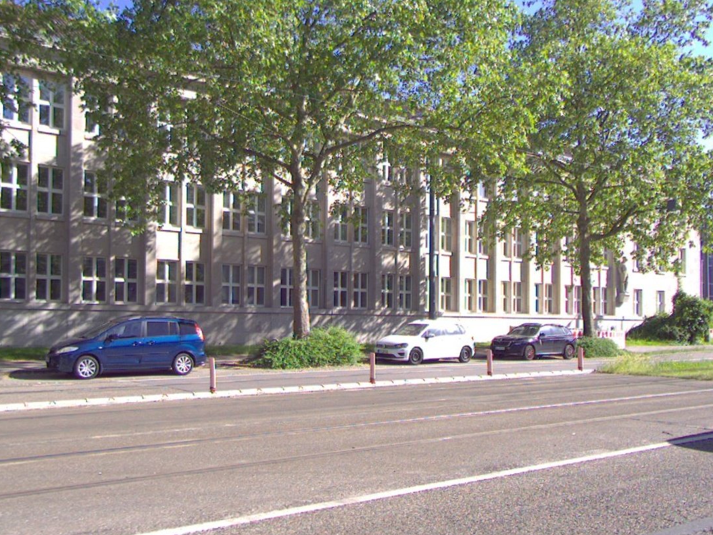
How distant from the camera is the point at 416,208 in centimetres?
3875

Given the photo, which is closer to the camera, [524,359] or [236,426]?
[236,426]

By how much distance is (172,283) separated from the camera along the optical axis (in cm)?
2955

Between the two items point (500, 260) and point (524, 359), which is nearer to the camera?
point (524, 359)

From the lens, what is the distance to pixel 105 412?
32.7 ft

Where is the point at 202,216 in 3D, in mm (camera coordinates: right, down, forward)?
(-7350, -2365, 30506)

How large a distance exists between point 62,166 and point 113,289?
856 cm

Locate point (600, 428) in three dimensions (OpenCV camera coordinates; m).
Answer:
(3.43, 2.19, 9.41)

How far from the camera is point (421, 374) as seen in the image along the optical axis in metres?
18.2

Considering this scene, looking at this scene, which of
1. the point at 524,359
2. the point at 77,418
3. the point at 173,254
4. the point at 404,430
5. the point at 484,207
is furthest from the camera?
the point at 484,207

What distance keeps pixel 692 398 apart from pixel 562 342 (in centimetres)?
1638

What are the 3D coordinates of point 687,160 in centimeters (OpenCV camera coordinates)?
(1413, -438, 2962)

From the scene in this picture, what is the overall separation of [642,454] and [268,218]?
26.5m

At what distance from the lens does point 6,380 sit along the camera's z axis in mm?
15742

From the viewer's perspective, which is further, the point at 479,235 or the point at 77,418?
the point at 479,235

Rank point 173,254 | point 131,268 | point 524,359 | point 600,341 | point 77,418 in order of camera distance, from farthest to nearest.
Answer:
point 131,268 → point 600,341 → point 173,254 → point 524,359 → point 77,418

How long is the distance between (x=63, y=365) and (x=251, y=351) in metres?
10.2

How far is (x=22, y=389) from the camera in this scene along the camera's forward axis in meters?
13.9

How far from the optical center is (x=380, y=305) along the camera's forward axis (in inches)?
1467

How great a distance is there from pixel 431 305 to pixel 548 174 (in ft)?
31.9

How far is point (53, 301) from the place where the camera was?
26.0 meters

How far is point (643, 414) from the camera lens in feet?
35.7

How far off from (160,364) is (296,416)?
9.19m
